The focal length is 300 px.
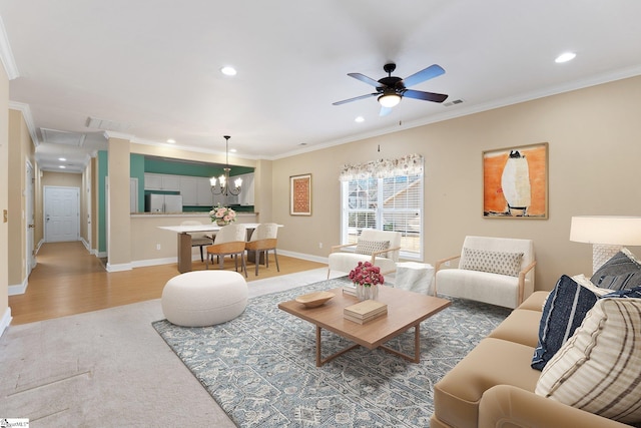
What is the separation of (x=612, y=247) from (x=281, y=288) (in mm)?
3689

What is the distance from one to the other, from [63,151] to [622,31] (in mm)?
9793

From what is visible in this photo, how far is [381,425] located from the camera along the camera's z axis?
1593 mm

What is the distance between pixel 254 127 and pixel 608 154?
15.6 ft

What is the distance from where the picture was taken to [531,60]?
9.39 ft

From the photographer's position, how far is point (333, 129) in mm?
5344

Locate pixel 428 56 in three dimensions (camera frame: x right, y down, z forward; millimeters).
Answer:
(1011, -1477, 2773)

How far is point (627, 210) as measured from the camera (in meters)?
3.07

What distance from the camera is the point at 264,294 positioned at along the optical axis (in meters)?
3.99

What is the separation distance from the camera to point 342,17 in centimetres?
222

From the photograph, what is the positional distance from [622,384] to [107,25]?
3.56m

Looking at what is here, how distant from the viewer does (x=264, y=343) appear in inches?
100

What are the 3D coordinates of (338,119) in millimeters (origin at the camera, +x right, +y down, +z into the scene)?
(281, -1512, 4742)

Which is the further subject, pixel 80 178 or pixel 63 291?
pixel 80 178

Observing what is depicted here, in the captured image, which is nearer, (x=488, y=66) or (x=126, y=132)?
(x=488, y=66)

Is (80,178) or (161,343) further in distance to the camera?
(80,178)

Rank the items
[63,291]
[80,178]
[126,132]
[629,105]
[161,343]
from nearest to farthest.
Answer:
[161,343] < [629,105] < [63,291] < [126,132] < [80,178]

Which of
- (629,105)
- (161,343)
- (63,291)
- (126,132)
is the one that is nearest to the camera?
(161,343)

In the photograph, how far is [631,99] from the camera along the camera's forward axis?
10.00ft

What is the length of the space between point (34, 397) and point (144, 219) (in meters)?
4.77

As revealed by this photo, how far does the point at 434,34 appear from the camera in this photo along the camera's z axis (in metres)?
2.43

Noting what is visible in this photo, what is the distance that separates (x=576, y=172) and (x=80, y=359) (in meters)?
5.16

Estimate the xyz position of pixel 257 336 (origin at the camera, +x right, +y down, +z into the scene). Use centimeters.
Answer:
(-57, 111, 268)
